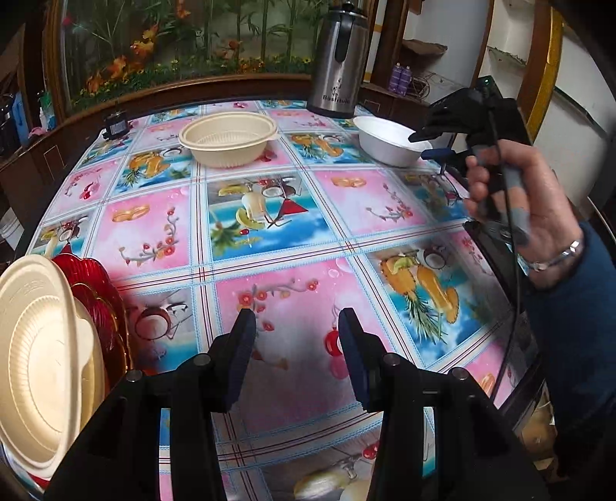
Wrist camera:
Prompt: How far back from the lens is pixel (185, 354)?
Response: It's 14.9 centimetres away.

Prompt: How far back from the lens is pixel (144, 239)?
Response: It's 21.3 centimetres away.

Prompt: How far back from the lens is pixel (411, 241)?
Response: It's 25.5 centimetres away.

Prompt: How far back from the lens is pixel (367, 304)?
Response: It's 19.6 centimetres away.

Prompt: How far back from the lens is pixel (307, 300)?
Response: It's 19.3 centimetres away.

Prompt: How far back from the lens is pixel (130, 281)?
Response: It's 17.9 centimetres away.

